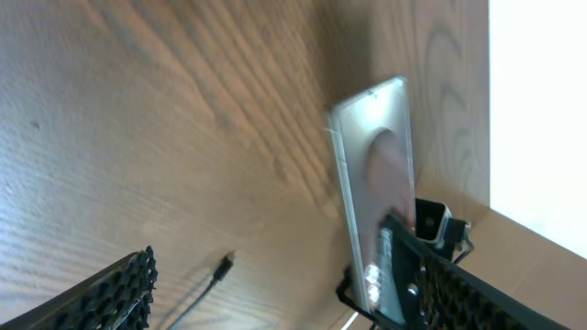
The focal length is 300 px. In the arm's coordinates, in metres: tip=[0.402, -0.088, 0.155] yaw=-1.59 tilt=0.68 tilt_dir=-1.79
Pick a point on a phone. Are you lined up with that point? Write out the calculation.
Phone: pixel (370, 117)
Where the gripper would land, going straight down: (147, 109)
Gap right in the image ~ 0.104 m
Gap up in the image ~ 0.004 m
Image right, in the arm's axes = (cos(yaw), sin(yaw)) = (cos(-1.59), sin(-1.59)) = (-0.019, -1.000)
Image up, in the arm's axes = (-sin(yaw), cos(yaw)) = (1.000, -0.019)
Move = gap right * image right + gap up * image up = 0.104 * (-0.019, -1.000) + 0.004 * (1.000, -0.019) = (0.002, -0.104) m
New position = tip + move = (0.402, -0.088) + (0.002, -0.104) = (0.404, -0.192) m
Length of the move = sqrt(0.002**2 + (-0.104)**2) = 0.104 m
Lined up (within 0.02 m)? 0.104 >= 0.02, so no
